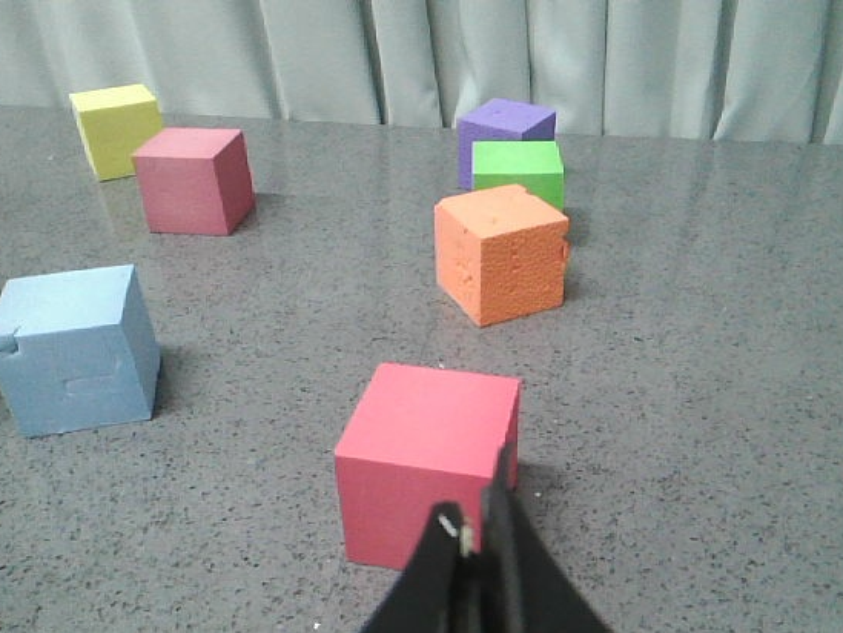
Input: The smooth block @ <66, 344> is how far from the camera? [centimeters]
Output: That's 35.7 centimeters.
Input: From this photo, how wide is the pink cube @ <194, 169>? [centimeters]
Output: 8.2 centimeters, roughly.
